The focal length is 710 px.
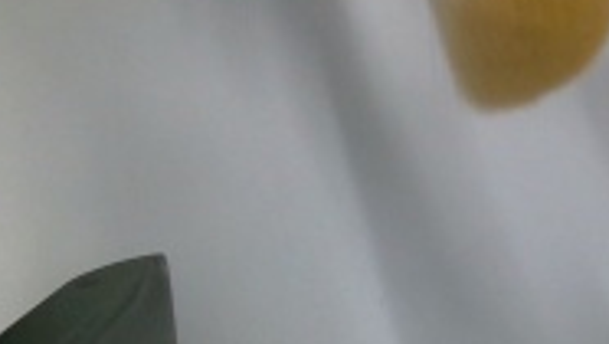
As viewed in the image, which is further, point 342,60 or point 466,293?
point 342,60

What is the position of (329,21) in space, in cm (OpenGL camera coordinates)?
(0.7, 3.9, -19.0)

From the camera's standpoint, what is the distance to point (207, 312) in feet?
0.534

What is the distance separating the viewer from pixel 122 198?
0.180 metres

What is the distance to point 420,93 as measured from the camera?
176 mm

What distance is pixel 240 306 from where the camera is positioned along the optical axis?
0.162 m

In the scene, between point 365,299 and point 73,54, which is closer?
point 365,299

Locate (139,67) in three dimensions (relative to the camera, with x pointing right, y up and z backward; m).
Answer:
(-0.041, 0.026, -0.195)

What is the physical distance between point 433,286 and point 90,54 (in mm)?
109

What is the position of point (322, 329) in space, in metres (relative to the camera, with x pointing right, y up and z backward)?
(0.004, -0.035, -0.156)

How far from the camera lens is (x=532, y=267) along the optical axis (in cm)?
15.1

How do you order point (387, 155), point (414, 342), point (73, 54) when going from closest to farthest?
point (414, 342), point (387, 155), point (73, 54)

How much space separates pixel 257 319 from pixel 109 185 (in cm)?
5.1

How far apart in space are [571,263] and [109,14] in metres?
0.136

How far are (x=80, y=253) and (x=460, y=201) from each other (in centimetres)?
8.9

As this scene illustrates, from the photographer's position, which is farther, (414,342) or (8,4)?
(8,4)

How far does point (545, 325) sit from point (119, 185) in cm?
10.6

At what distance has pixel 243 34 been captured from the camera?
0.193m

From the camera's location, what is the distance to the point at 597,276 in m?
0.147

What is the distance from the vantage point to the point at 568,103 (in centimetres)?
16.6

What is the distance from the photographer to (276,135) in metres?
0.179

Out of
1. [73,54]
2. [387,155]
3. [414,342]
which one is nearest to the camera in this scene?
[414,342]

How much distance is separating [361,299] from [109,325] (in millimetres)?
89
